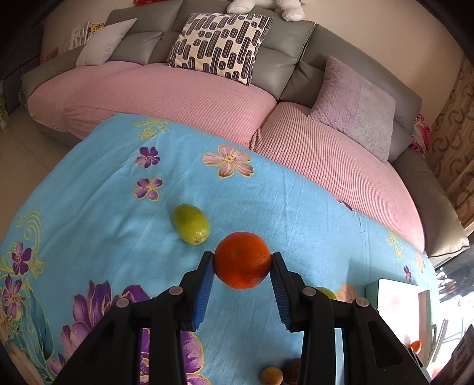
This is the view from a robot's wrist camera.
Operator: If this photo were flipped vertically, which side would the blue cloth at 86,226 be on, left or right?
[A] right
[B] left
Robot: B
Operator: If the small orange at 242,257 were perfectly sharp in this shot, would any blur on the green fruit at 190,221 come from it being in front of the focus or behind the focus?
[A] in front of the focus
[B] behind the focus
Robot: B
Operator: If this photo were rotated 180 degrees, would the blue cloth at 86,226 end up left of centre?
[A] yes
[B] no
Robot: B
